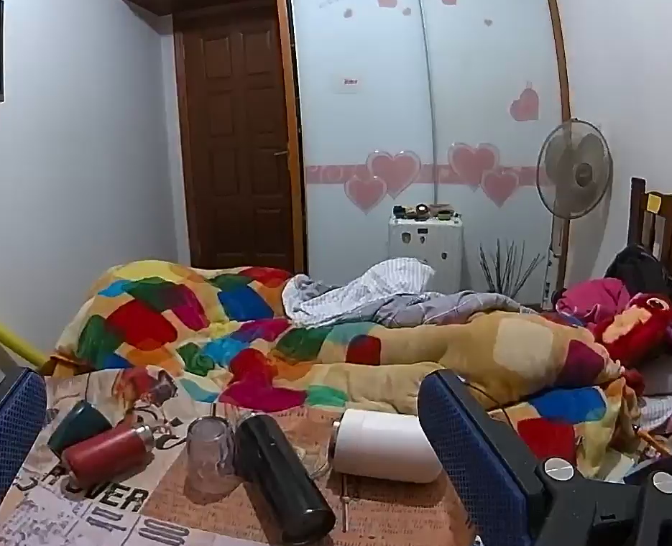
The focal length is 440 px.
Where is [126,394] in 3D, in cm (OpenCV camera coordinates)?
(-40.2, 24.8, 78.6)

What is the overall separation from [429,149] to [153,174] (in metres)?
1.800

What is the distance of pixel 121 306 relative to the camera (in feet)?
3.339

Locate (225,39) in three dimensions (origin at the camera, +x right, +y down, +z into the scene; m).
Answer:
(-0.708, -1.640, 2.749)

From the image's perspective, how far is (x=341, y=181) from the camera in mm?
2359

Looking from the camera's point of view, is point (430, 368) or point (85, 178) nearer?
point (430, 368)

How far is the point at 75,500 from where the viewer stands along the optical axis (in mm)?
450

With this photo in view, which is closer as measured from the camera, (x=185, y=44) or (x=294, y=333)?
(x=294, y=333)

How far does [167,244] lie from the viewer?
298.3 centimetres

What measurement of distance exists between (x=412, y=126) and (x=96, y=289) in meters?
1.750

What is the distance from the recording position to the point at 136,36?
238.4 centimetres

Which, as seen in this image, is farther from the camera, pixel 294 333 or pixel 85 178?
pixel 85 178

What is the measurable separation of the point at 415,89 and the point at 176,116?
5.694ft

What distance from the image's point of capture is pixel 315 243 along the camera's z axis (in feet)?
8.075

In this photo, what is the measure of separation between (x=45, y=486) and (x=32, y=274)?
1480 millimetres

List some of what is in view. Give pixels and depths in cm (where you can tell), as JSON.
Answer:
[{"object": "multicoloured quilt", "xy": [278, 343], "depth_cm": 107.0}, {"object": "dark green cup", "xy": [80, 423], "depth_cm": 52.1}, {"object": "black flask", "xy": [285, 475], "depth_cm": 46.2}, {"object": "red flask", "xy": [106, 454], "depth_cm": 49.0}, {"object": "clear glass", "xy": [208, 454]}, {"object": "white tumbler", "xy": [386, 445], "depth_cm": 49.9}]

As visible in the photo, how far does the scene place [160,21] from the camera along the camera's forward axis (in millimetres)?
2686

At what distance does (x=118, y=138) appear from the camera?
228.0cm
